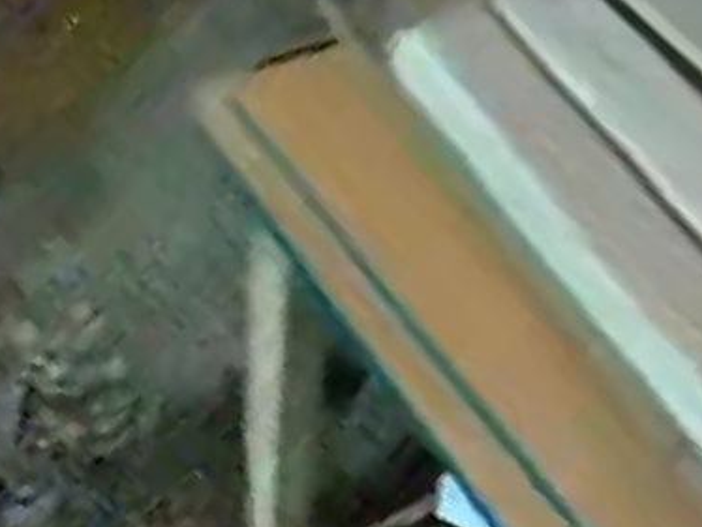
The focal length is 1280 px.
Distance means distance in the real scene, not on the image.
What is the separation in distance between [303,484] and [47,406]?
512 mm

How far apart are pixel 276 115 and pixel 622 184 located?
22.6 cm

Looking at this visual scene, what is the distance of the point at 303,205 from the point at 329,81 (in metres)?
0.085

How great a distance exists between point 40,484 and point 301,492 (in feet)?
1.325

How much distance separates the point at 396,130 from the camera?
0.837 m

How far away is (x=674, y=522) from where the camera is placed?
67.1 centimetres

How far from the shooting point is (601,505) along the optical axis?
0.687 meters

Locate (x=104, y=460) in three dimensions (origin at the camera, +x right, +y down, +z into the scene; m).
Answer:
(-0.320, 0.256, 1.677)

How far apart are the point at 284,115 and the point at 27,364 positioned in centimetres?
107.4

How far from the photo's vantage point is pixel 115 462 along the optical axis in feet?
5.548

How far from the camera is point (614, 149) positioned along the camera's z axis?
766 mm

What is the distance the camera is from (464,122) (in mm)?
795

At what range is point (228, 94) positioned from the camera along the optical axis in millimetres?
841

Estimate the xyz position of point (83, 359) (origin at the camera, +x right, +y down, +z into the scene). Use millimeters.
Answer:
(-387, 139, 1880)

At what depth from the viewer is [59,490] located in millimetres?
1623

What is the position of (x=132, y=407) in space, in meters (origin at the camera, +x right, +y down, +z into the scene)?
(-0.324, 0.215, 1.921)

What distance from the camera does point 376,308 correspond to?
0.775m
